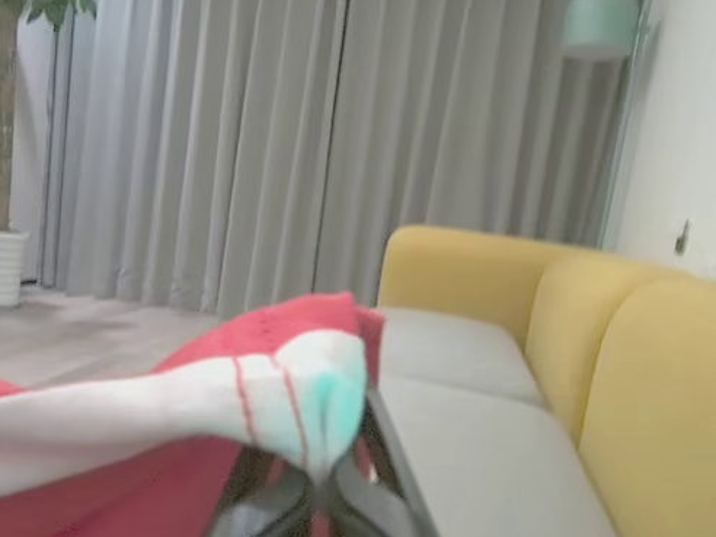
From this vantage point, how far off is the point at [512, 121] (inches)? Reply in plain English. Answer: The point at [512, 121] appears at a camera distance of 138.2in.
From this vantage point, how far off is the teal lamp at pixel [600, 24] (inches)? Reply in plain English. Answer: The teal lamp at pixel [600, 24] appears at a camera distance of 114.8in.
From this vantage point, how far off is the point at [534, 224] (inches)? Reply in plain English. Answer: The point at [534, 224] appears at a camera distance of 138.1in.
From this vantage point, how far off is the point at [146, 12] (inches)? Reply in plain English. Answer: The point at [146, 12] appears at a camera distance of 148.0in.
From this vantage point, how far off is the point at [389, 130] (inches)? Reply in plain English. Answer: The point at [389, 130] appears at a camera distance of 141.7in.
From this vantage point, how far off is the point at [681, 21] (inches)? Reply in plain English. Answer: The point at [681, 21] appears at a camera distance of 104.5in.
